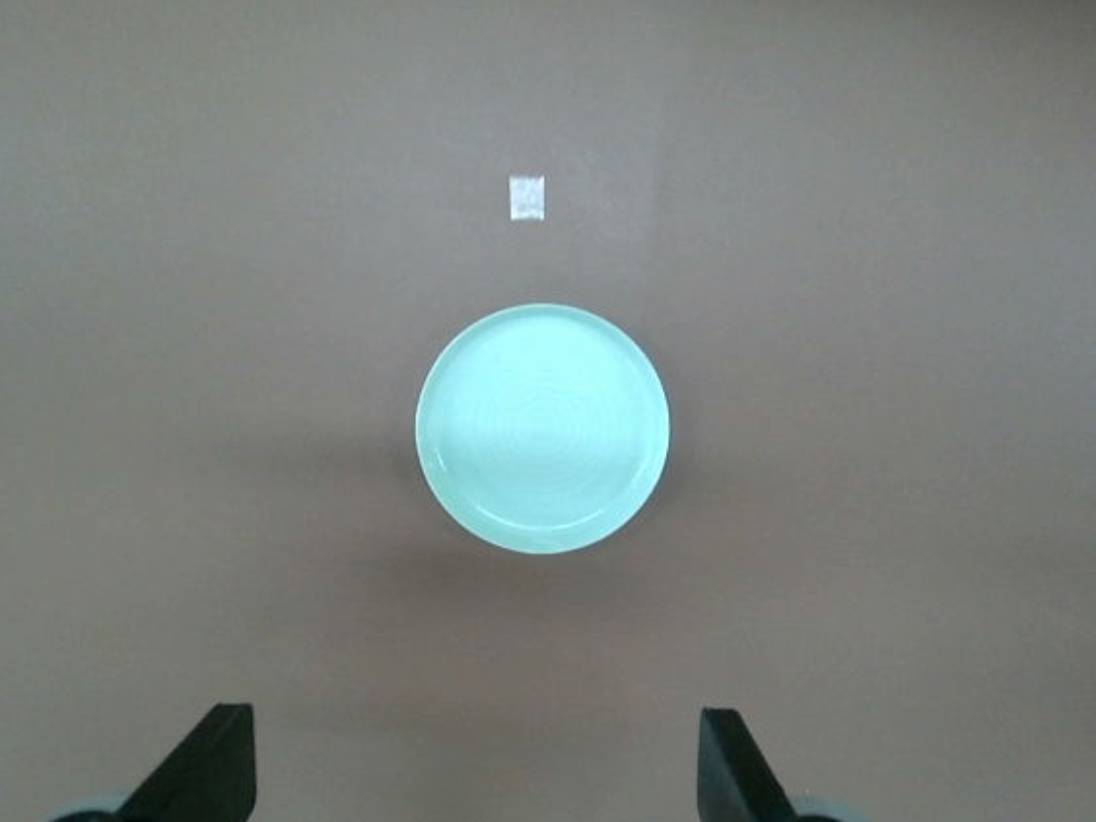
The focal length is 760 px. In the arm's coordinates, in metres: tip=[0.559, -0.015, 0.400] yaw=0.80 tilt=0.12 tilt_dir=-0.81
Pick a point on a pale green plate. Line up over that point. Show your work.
Pale green plate: at (541, 407)
Where the gripper would land: (515, 410)
Offset right in the image ≈ 0.019 m
Offset up in the image ≈ 0.002 m
Image right, in the arm's axes = (cos(yaw), sin(yaw)) = (cos(0.80), sin(0.80)) = (0.697, 0.717)
Image up, in the arm's axes = (-sin(yaw), cos(yaw)) = (-0.717, 0.697)
Move = offset right · image right + offset up · image up = 0.019 · (0.697, 0.717) + 0.002 · (-0.717, 0.697) = (0.012, 0.015) m
Goal = tip + move = (0.559, -0.015) + (0.012, 0.015) = (0.571, 0.000) m
Length of the move = √(0.012² + 0.015²) = 0.019 m
Already lined up (within 0.02 m)? 0.019 < 0.02, so yes
